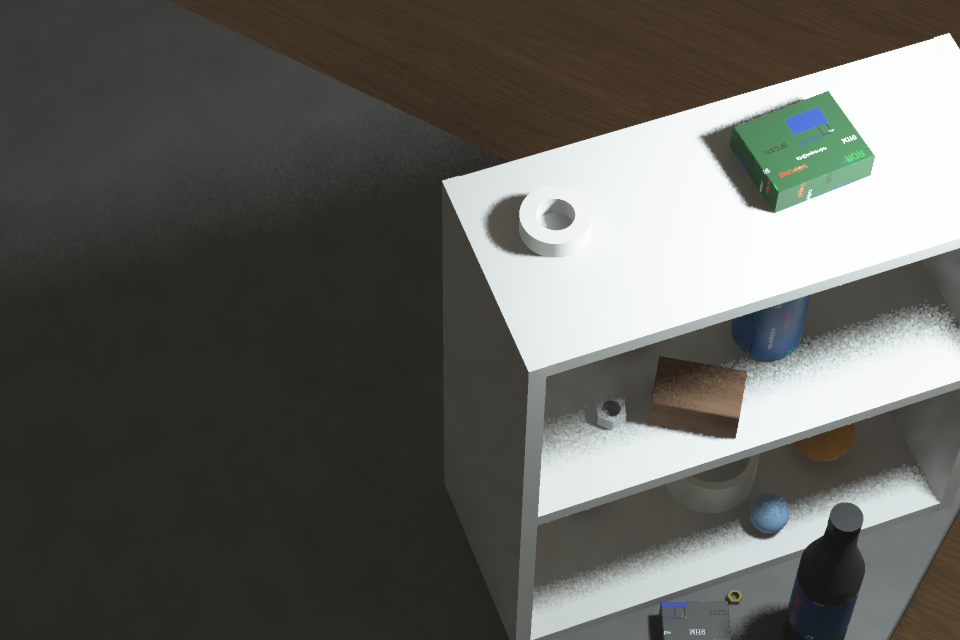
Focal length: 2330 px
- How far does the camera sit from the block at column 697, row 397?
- 2.07m
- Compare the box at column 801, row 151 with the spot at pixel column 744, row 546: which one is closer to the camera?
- The box at column 801, row 151
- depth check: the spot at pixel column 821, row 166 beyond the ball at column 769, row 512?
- No
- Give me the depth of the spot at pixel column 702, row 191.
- 1.94m
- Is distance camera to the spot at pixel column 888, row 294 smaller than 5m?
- Yes
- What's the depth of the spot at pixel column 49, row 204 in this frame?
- 2.56m
